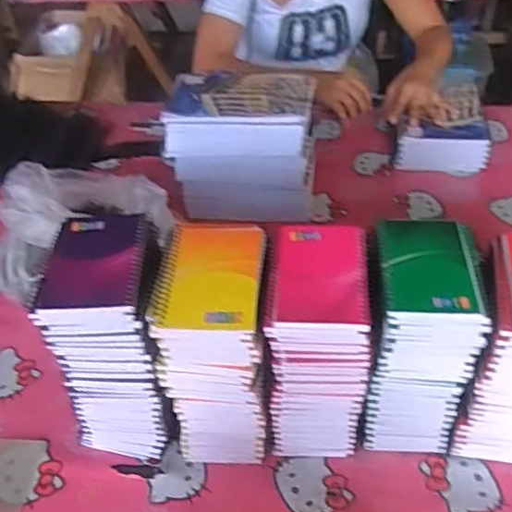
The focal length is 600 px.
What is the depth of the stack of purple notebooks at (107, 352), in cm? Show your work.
Edge pixels: (100, 212), (114, 454)
True size ≈ 25.5 cm
Apparent size = √((114 - 100)² + (454 - 212)²) = 242 px
Distance from the camera = focal length · true size / apparent size = 600 · 25.5 / 242 = 63.2 cm
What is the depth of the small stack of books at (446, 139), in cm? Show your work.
Edge pixels: (395, 136), (491, 136)
True size ≈ 17.5 cm
Apparent size = 491 - 395 = 96 px
Distance from the camera = focal length · true size / apparent size = 600 · 17.5 / 96 = 109.4 cm
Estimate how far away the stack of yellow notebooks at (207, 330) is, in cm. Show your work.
Edge pixels: (207, 224), (207, 463)
True size ≈ 24.6 cm
Apparent size = 463 - 224 = 239 px
Distance from the camera = focal length · true size / apparent size = 600 · 24.6 / 239 = 61.8 cm
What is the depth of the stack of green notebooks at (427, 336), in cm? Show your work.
Edge pixels: (436, 220), (423, 452)
True size ≈ 24.2 cm
Apparent size = √((436 - 423)² + (452 - 220)²) = 232 px
Distance from the camera = focal length · true size / apparent size = 600 · 24.2 / 232 = 62.6 cm
